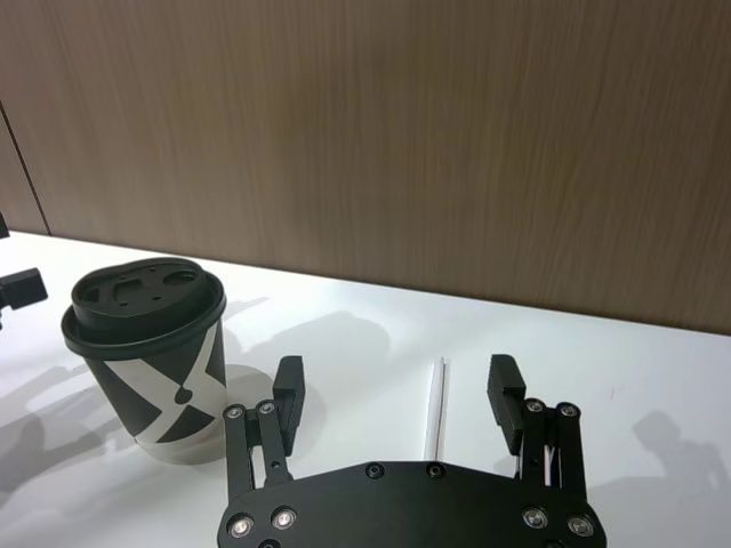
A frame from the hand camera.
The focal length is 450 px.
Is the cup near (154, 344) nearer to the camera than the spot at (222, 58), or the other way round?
the cup near (154, 344)
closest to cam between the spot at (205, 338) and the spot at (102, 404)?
the spot at (205, 338)
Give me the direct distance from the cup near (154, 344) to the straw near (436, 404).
19.1 centimeters
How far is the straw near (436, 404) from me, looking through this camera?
32.0 centimeters
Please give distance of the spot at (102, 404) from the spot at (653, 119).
44.9 centimeters
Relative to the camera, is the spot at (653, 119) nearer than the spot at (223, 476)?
no
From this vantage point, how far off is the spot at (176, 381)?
25.5 centimeters
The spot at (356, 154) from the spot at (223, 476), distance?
28.0 centimeters
